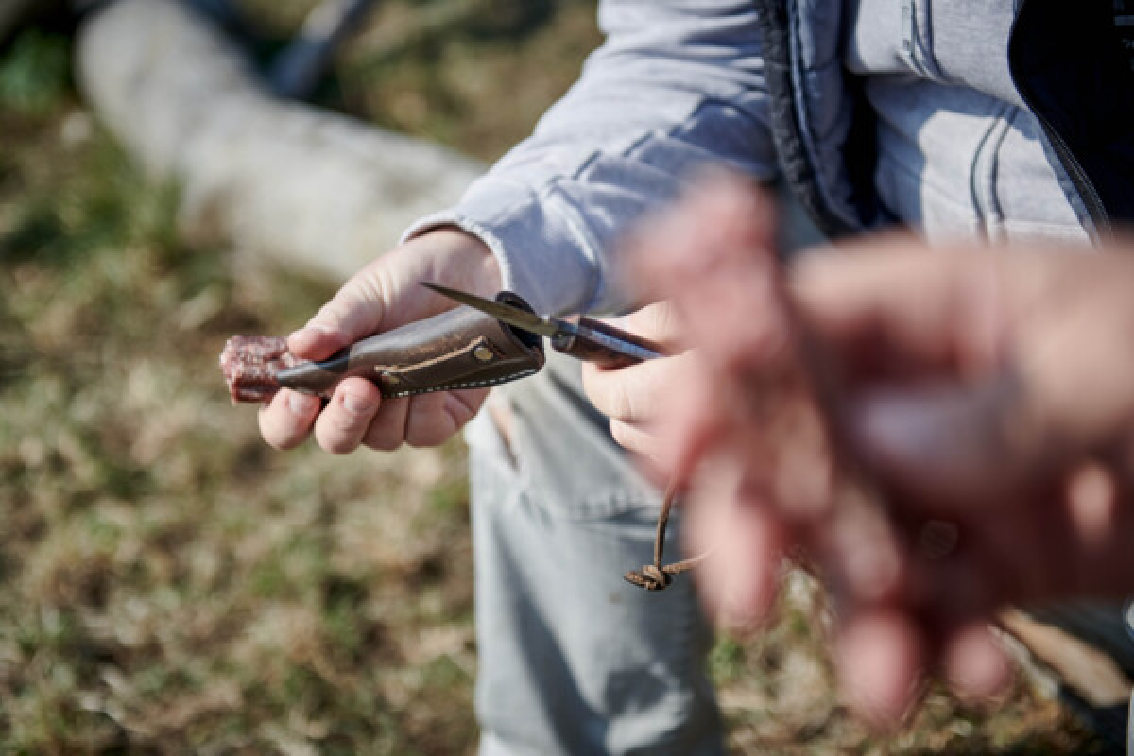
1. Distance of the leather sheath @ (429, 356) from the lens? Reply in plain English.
Around 67.0 cm.
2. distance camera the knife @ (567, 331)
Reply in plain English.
Approximately 58.7 cm.
